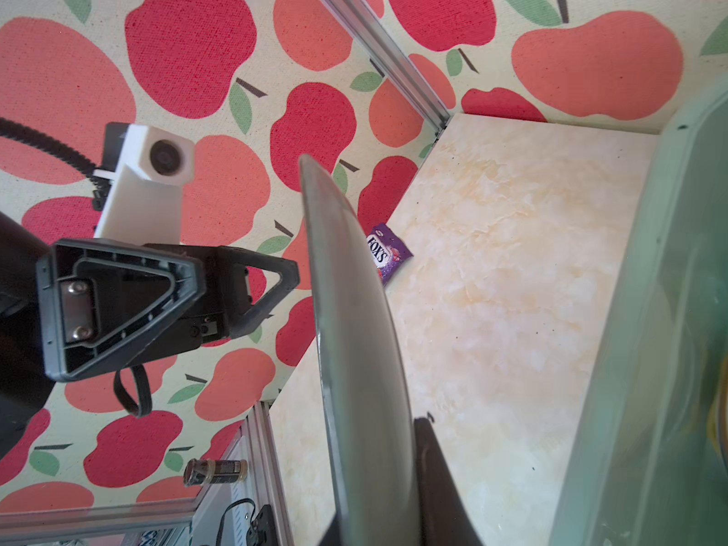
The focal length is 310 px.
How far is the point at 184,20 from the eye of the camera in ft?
1.452

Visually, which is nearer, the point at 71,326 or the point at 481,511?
the point at 71,326

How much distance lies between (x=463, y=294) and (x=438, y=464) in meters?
0.372

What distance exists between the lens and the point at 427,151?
67.6 cm

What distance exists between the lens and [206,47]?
18.22 inches

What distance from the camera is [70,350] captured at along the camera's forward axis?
16.6 centimetres

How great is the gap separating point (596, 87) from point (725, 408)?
322 millimetres

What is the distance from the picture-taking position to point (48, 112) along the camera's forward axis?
17.13 inches

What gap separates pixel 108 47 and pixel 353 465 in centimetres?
58.2

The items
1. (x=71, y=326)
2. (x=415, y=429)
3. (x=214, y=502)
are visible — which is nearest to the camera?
(x=415, y=429)

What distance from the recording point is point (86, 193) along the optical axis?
0.485m

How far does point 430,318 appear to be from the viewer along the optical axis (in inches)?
17.65

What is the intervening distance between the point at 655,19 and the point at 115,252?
16.54 inches

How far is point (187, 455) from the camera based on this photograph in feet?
2.456

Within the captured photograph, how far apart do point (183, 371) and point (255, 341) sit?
136 millimetres

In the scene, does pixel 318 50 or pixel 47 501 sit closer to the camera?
pixel 318 50

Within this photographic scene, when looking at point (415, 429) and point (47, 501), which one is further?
point (47, 501)

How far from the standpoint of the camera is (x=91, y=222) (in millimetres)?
502

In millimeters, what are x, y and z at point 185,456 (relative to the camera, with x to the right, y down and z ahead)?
(-388, 379, 747)

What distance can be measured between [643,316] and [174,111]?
0.588m

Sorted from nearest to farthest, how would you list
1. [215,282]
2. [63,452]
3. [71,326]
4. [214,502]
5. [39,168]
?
[71,326] → [215,282] → [39,168] → [63,452] → [214,502]

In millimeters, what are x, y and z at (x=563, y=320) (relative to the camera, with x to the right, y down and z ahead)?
(215, 47, 308)

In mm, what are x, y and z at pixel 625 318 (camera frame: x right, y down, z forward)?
(113, 18, 120)
